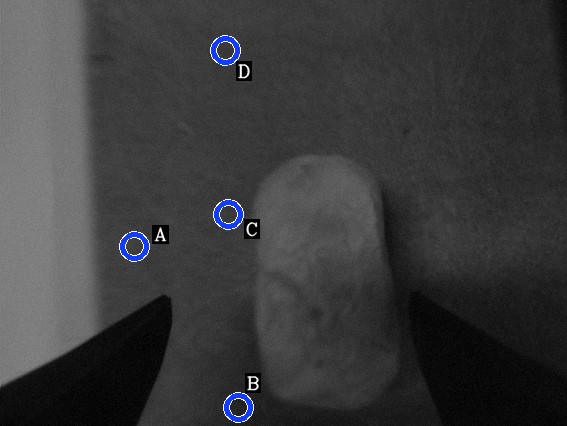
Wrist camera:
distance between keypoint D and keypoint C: 7.4 cm
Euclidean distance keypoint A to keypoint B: 8.1 cm
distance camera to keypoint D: 18.1 cm
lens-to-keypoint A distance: 17.2 cm
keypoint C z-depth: 17.4 cm
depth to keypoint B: 16.7 cm
